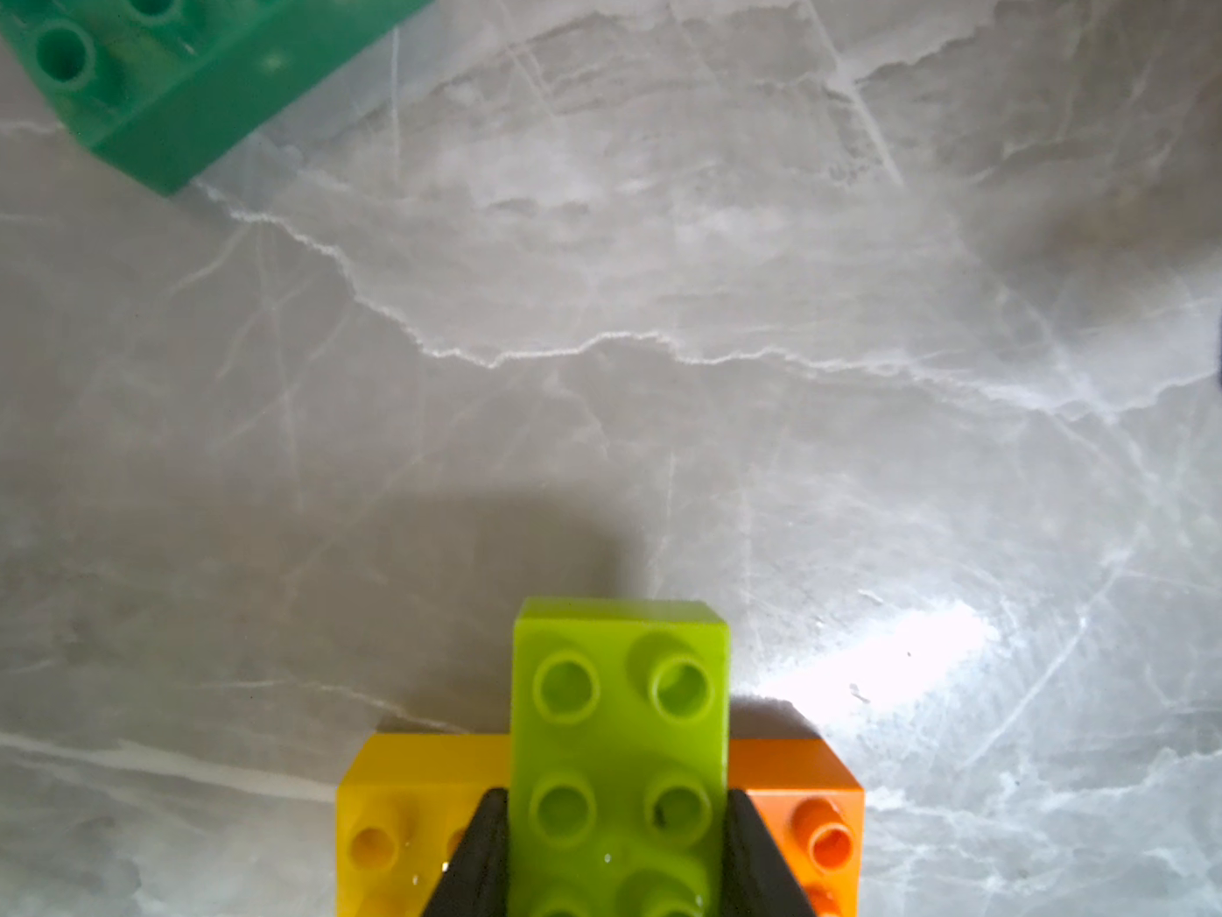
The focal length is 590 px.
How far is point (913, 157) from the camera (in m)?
0.120
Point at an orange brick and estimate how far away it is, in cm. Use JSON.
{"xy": [804, 789], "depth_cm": 10.9}
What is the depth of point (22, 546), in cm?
11.6
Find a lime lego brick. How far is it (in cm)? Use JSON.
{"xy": [618, 668], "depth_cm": 8.3}
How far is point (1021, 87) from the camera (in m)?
0.120
